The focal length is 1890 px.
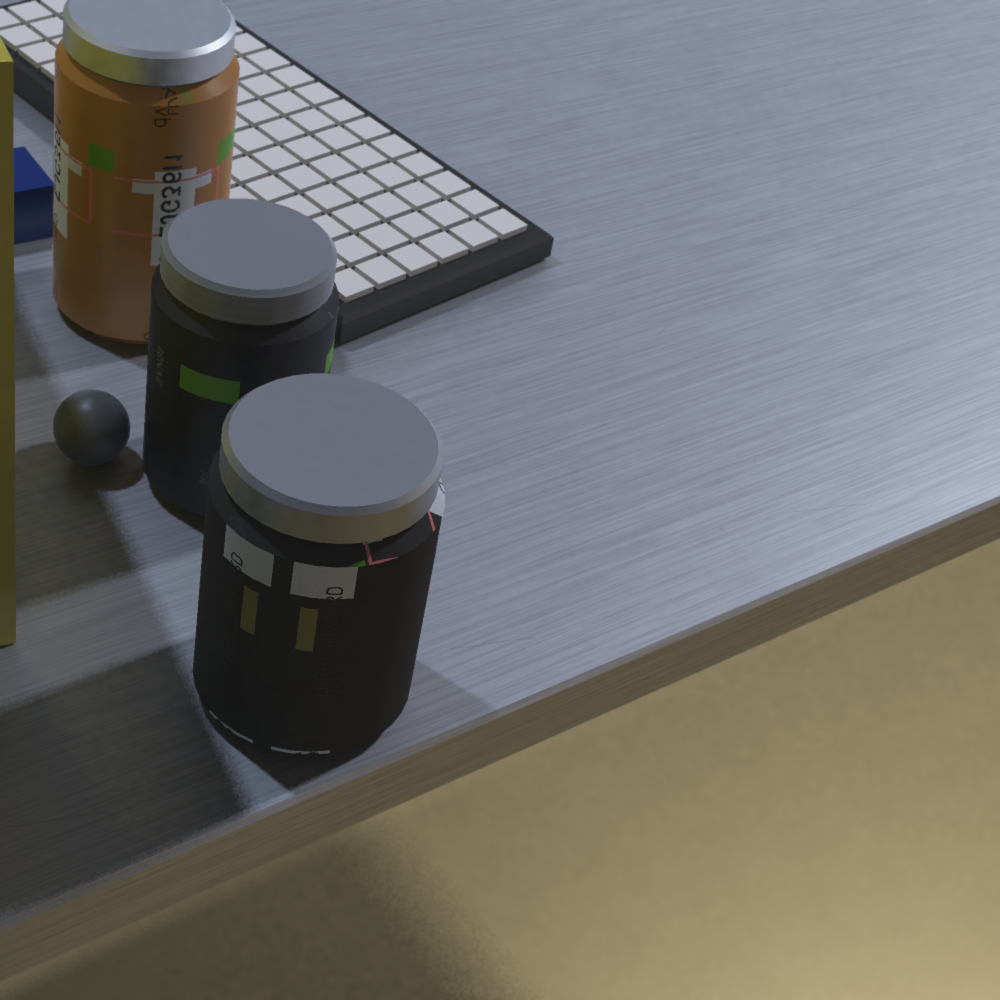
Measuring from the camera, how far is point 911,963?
157.2cm

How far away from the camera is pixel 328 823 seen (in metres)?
0.633

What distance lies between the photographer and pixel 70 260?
2.495ft

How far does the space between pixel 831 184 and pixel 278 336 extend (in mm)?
426

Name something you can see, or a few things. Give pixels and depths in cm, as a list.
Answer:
- ball (91,427): 70.1 cm

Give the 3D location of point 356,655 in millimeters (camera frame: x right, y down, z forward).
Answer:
(-45, 49, 595)

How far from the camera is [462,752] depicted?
0.657 metres

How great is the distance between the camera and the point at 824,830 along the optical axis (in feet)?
5.475

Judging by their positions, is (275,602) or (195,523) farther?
(195,523)

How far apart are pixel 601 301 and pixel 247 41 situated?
0.246 metres

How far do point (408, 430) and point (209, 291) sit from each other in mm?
99

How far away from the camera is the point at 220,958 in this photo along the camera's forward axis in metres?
1.466

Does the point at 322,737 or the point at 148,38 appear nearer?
the point at 322,737

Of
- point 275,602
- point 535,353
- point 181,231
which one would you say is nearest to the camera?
point 275,602

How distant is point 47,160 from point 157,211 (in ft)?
0.550

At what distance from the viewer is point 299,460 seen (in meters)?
0.570

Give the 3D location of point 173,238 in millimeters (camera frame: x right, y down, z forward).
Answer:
(-113, -91, 656)

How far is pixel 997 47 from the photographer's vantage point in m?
1.144
